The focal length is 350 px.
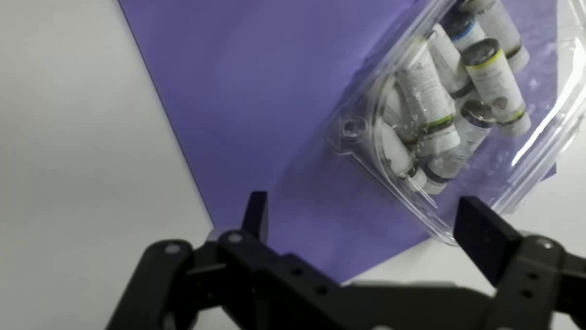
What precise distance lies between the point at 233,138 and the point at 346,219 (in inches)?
4.53

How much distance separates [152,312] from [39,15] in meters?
0.18

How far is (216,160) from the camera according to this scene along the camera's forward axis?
23.6 cm

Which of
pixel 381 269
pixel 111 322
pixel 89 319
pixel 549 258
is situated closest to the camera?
pixel 111 322

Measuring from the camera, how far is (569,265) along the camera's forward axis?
0.362ft

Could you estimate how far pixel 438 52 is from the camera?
0.24 meters

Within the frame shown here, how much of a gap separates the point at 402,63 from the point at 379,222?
0.442 ft

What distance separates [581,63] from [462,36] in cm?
16.8

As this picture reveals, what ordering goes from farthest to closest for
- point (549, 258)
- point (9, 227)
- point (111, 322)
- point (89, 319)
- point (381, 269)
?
point (381, 269) → point (89, 319) → point (9, 227) → point (549, 258) → point (111, 322)

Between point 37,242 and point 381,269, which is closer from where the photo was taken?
point 37,242

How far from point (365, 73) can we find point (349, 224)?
120 mm

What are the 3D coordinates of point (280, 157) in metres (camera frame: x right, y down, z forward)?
(-0.009, -0.005, 0.250)

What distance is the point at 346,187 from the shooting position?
0.905 feet

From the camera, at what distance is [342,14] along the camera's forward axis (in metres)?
0.24

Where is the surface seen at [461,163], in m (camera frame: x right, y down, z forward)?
(0.124, -0.001, 0.256)

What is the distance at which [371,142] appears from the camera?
200mm

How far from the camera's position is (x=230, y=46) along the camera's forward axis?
219 mm

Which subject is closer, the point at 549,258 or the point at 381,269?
the point at 549,258

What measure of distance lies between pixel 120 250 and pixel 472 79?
0.27 m

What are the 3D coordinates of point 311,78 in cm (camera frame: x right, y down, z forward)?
(1.3, -5.9, 24.2)

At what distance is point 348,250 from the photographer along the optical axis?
0.29 m

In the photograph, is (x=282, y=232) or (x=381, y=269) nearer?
(x=282, y=232)

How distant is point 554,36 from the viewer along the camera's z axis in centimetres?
30.4
